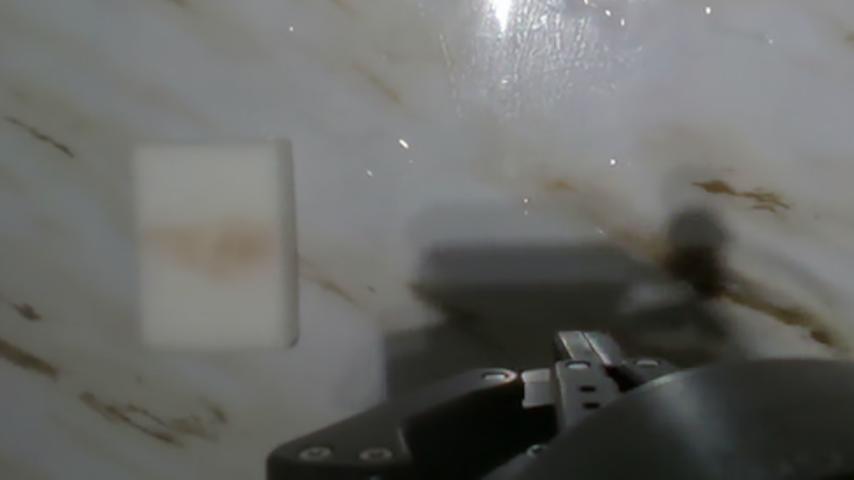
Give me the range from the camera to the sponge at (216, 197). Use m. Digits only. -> 0.364
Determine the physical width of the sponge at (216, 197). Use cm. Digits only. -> 7.2
